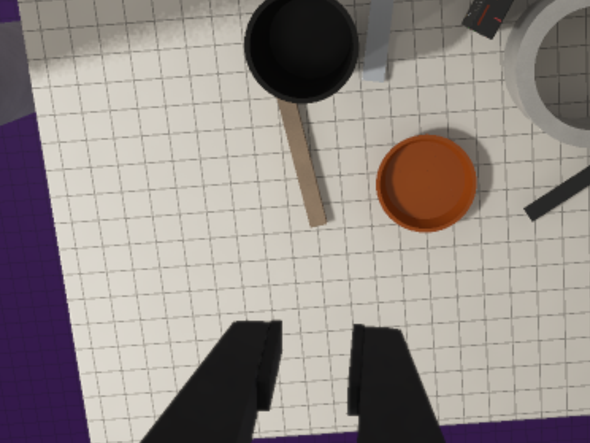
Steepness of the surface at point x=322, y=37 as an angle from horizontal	0°
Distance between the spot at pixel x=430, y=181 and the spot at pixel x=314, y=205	3 inches
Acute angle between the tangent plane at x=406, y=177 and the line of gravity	90°
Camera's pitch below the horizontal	73°
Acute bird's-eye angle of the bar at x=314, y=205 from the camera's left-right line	76°
